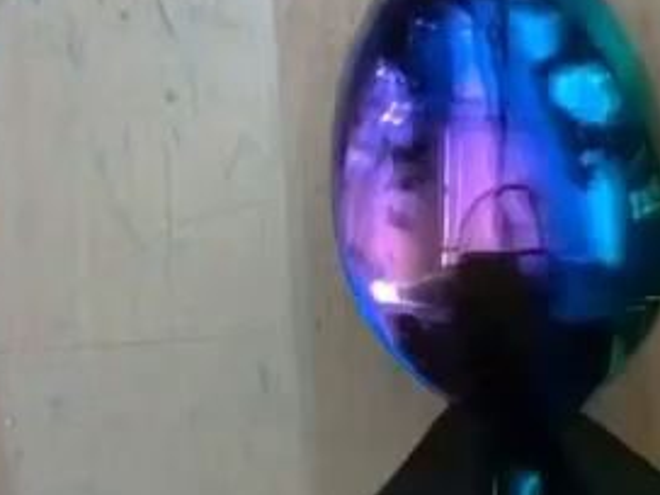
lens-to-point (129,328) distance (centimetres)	10.5
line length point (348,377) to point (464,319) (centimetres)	2.2
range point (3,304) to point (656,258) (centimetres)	8.2
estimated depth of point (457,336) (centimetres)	8.6
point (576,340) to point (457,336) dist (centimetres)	1.3
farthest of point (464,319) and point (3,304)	point (3,304)
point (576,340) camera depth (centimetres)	8.5
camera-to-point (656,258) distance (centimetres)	8.6
